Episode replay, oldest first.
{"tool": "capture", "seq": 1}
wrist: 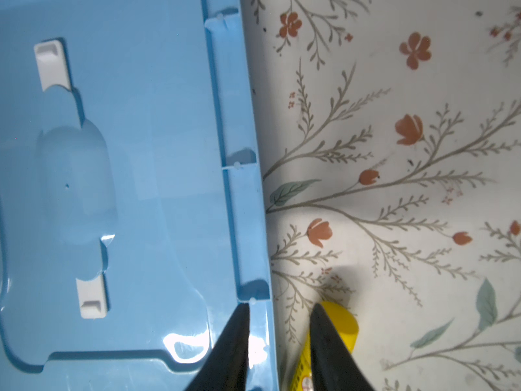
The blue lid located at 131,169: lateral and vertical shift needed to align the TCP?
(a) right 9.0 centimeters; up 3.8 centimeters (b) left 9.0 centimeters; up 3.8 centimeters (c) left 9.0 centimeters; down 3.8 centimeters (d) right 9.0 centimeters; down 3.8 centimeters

(b) left 9.0 centimeters; up 3.8 centimeters

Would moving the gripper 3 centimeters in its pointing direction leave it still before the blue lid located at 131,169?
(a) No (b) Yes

(b) Yes

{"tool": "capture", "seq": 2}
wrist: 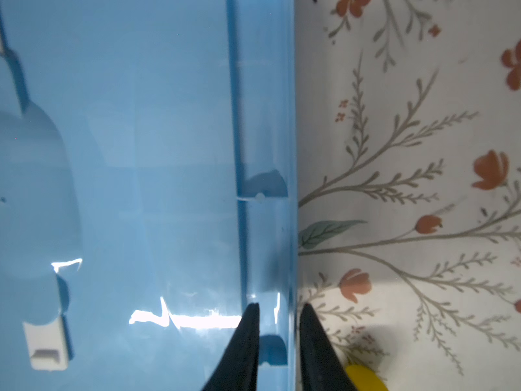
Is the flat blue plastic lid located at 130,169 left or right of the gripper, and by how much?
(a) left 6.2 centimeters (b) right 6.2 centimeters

(a) left 6.2 centimeters

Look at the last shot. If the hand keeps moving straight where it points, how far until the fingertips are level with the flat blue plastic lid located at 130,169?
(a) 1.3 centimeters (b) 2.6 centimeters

(b) 2.6 centimeters

